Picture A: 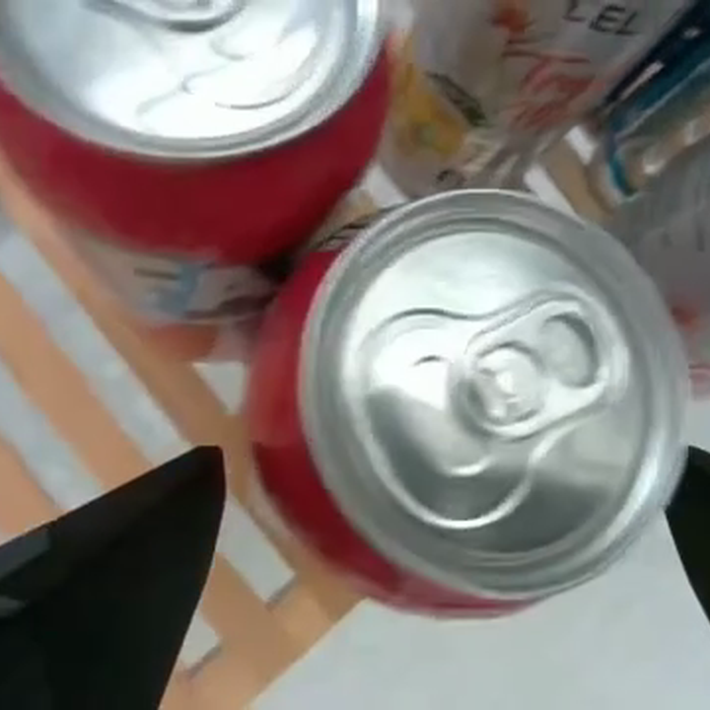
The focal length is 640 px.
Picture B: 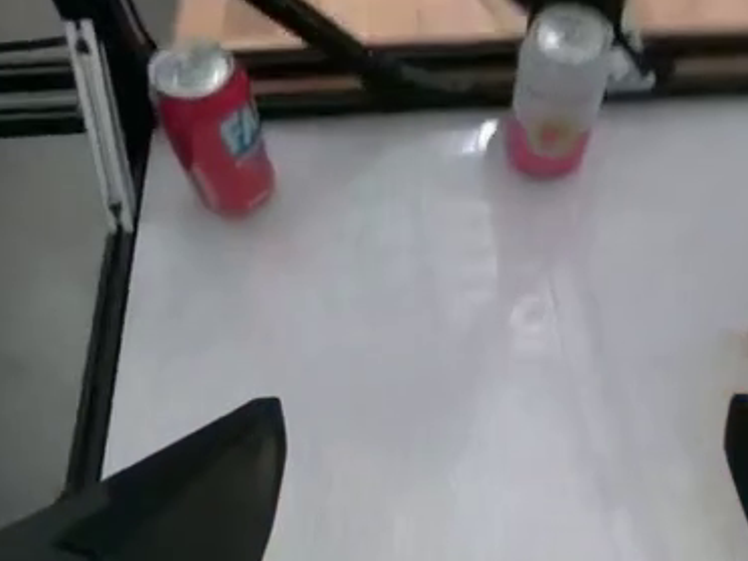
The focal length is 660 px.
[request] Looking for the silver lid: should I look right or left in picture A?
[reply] Right.
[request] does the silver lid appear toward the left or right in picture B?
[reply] Left.
